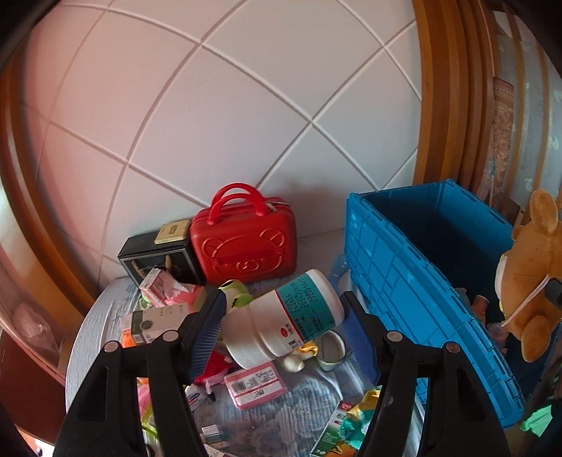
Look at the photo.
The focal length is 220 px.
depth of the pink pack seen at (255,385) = 38.8 centimeters
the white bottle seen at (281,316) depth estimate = 9.6 centimeters
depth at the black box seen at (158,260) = 60.0 centimeters
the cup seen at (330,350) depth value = 45.9 centimeters
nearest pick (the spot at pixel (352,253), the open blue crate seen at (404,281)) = the open blue crate seen at (404,281)
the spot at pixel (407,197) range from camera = 52.2 centimeters
